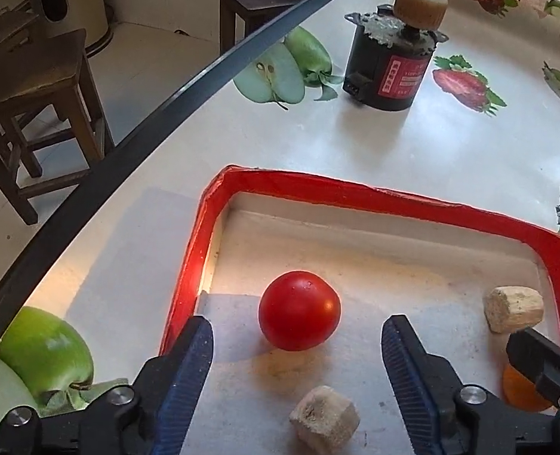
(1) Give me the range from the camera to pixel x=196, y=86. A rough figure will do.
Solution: Approx. 23 cm.
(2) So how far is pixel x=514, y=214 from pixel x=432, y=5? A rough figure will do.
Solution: Approx. 15 cm.
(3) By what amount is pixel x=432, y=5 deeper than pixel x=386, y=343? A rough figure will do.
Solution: Approx. 7 cm.
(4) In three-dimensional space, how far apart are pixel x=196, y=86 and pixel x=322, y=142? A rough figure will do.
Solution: Approx. 9 cm.
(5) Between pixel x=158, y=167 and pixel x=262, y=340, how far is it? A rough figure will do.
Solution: Approx. 10 cm.
